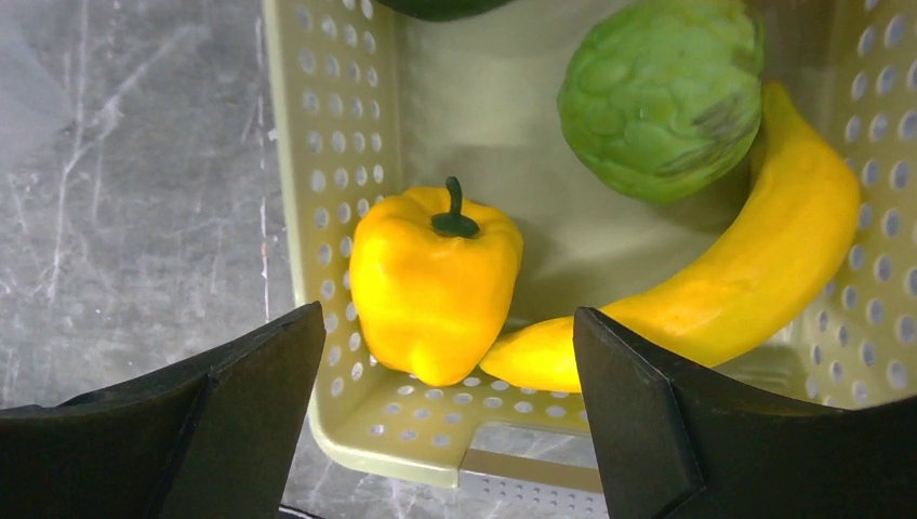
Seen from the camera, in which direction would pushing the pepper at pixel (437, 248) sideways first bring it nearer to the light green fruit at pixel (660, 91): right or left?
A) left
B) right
B

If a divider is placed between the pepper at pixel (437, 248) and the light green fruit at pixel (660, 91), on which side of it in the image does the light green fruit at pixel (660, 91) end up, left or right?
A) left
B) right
B

